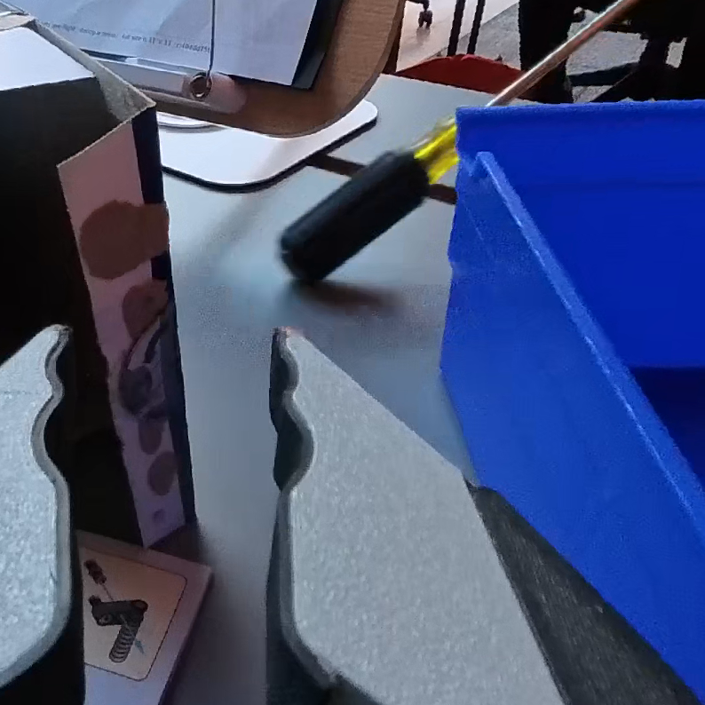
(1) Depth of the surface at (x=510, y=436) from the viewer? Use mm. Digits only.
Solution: 224
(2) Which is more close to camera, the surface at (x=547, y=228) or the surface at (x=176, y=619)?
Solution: surface at (x=176, y=619)
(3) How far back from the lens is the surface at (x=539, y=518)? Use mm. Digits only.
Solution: 206
